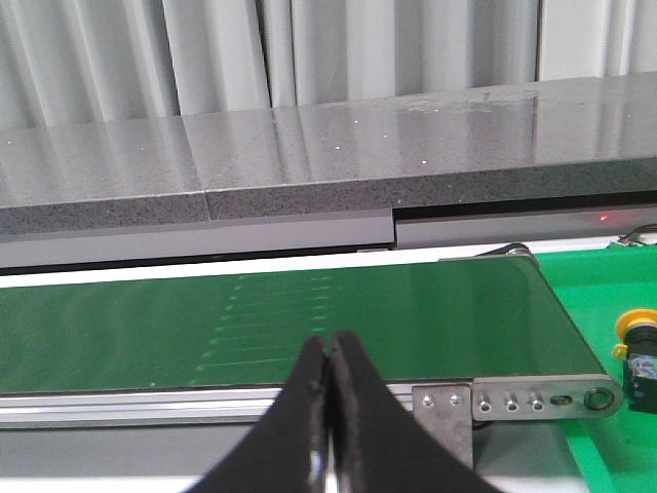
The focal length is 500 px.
From the viewpoint of this photo, the point at (42,461) is 36cm away.
Along the camera's viewing axis, the point at (209,217) is 61cm out.
Checking the point at (159,122) against the point at (407,188), the one with less depth is the point at (407,188).
